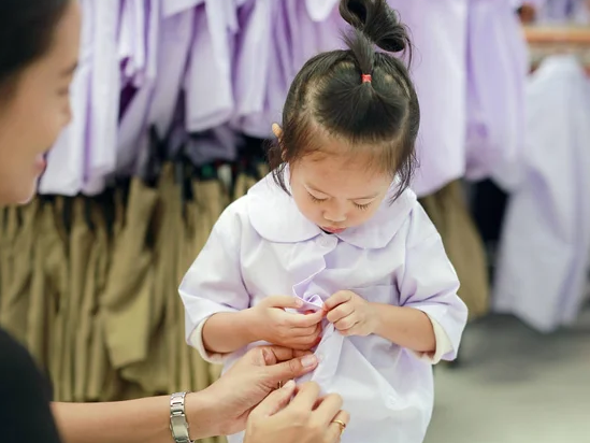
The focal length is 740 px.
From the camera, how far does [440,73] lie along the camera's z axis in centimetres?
134

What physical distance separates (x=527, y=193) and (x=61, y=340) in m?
1.29

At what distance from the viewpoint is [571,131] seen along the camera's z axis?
200 cm

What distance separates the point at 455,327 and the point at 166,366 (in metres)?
0.75

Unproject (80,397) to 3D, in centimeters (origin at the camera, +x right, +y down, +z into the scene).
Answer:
(-40, 33, 141)

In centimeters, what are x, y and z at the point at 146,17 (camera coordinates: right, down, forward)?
(-26, -36, 131)

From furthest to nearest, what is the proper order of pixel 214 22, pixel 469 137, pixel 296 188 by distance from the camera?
pixel 469 137 > pixel 214 22 > pixel 296 188

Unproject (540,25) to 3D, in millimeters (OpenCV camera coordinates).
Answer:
(880, -704, 2660)

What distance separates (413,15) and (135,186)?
60 centimetres

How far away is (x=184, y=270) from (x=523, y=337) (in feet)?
4.19

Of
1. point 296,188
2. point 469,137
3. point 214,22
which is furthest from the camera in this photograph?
point 469,137

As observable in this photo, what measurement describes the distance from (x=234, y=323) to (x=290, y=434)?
16 cm

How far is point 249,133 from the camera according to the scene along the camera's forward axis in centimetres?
140

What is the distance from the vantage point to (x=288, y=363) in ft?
2.69

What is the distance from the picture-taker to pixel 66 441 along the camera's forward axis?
0.79 metres

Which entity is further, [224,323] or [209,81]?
[209,81]

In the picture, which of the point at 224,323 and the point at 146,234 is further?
the point at 146,234

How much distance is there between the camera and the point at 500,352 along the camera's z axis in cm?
214

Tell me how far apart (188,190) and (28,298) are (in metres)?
0.37

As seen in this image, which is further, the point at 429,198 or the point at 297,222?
the point at 429,198

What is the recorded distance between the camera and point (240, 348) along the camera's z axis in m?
0.88

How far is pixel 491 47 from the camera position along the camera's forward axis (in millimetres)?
1480

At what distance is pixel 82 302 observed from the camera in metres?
1.42
